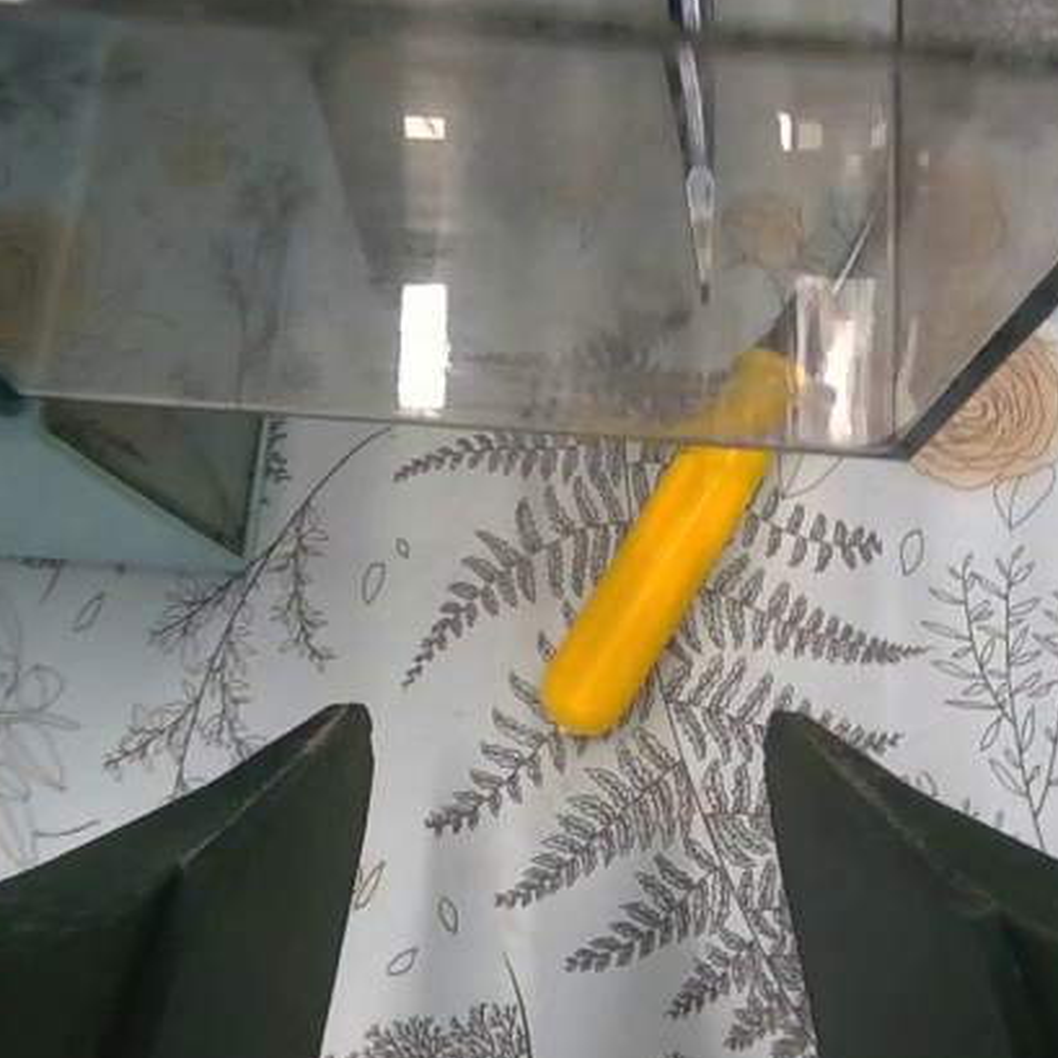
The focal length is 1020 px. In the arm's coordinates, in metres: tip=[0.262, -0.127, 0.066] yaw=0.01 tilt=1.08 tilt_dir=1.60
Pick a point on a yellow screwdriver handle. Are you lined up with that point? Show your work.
Yellow screwdriver handle: at (635, 611)
Where the gripper would land if lowered vertically: (581, 753)
Error right in the picture ~ 0.010 m
Error up in the picture ~ 0.025 m
Picture right, in the arm's axes = (cos(yaw), sin(yaw)) = (cos(0.01), sin(0.01)) = (1.000, 0.010)
Picture up, in the arm's axes = (-sin(yaw), cos(yaw)) = (-0.010, 1.000)
Move = error right * picture right + error up * picture up = 0.010 * (1.000, 0.010) + 0.025 * (-0.010, 1.000) = (0.010, 0.025) m
Target = tip + move = (0.262, -0.127) + (0.010, 0.025) = (0.272, -0.102) m
Distance to move = sqrt(0.010**2 + 0.025**2) = 0.027 m
Lined up (within 0.02 m)? 0.027 >= 0.02, so no
